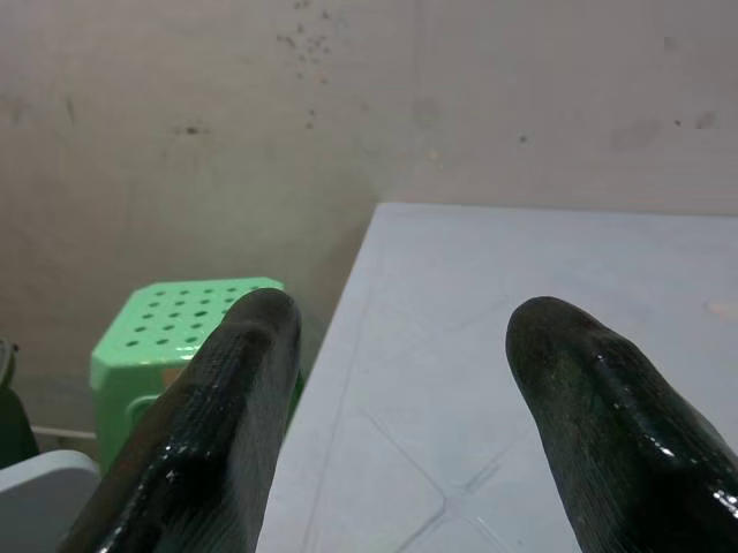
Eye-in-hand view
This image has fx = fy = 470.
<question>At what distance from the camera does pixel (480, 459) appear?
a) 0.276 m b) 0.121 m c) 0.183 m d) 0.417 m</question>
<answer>a</answer>
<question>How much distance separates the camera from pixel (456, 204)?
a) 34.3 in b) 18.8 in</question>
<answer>a</answer>
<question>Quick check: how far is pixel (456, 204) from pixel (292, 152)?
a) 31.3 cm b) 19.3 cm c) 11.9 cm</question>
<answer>a</answer>
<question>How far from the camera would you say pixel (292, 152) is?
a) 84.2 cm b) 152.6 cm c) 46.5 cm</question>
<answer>a</answer>
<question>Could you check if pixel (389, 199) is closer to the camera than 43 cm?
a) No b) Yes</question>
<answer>a</answer>
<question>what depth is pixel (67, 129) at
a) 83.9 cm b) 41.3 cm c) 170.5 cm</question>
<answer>a</answer>
